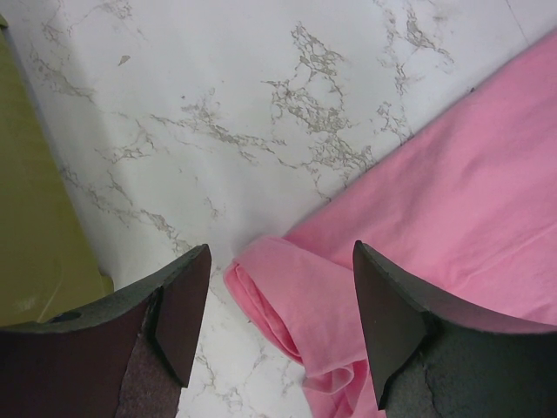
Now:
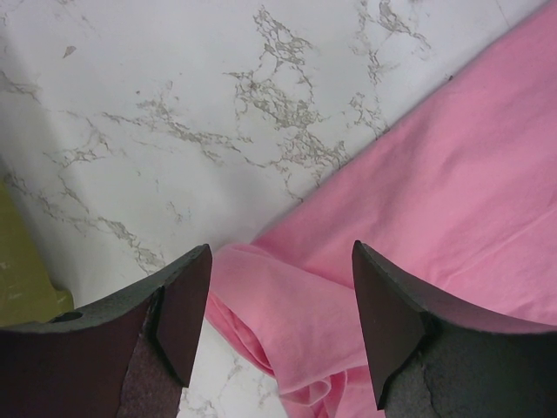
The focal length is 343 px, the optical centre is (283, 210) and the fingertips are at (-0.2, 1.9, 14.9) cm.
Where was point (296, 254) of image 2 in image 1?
[325, 248]
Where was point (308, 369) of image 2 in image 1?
[334, 356]
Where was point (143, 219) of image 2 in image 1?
[181, 212]
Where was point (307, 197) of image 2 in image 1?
[335, 196]
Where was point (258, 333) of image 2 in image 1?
[286, 321]
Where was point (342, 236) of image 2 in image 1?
[368, 233]
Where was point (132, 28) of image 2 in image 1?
[181, 40]
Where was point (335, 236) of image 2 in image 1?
[361, 232]
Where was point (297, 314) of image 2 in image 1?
[324, 304]
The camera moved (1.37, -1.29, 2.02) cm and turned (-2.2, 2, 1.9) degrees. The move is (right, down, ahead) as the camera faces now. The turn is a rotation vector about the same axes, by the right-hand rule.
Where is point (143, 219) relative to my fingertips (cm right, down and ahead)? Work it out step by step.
In image 1: (181, 212)
Lens distortion: small
With the camera's turn undone = (181, 212) rotated by (2.2, -2, -1.9) degrees = (168, 202)
Disparity in x = 168 - 143 = 25 px
Pixels from centre = 168 - 283 = -115 px
Depth = (focal length * move right - pixels from centre * move ahead) / disparity = (343 * 1.37 - (-115) * 2.02) / 25 = (469.91 - (-232.3)) / 25 = 702.21 / 25 = 28.1 cm
Right of the camera = (x - centre x) * depth / focal length = (143 - 283) * 28.1 / 343 = -11.5 cm
Down from the camera = (y - centre y) * depth / focal length = (219 - 210) * 28.1 / 343 = 0.7 cm
From the fingertips = (right, down, depth) - fingertips = (-11.5, 0.7, 28.1) - (-0.2, 1.9, 14.9) = (-11.3, -1.2, 13.2) cm
Would closing now pinch that exact spot? no
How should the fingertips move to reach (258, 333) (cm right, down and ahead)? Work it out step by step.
In image 1: (286, 321)
Lens distortion: small
With the camera's turn undone = (286, 321) rotated by (2.2, -2, -1.9) degrees = (277, 307)
Disparity in y = 307 - 333 = -26 px
Pixels from centre = 307 - 210 = 97 px
Depth = (focal length * move down - pixels from centre * move ahead) / disparity = (343 * (-1.29) - 97 * 2.02) / (-26) = (-442.47 - 195.94) / (-26) = -638.41 / (-26) = 24.6 cm
Right of the camera = (x - centre x) * depth / focal length = (258 - 283) * 24.6 / 343 = -1.8 cm
Down from the camera = (y - centre y) * depth / focal length = (333 - 210) * 24.6 / 343 = 8.8 cm
From the fingertips = (right, down, depth) - fingertips = (-1.8, 8.8, 24.6) - (-0.2, 1.9, 14.9) = (-1.6, 6.9, 9.7) cm
Would closing now pinch that exact spot? no
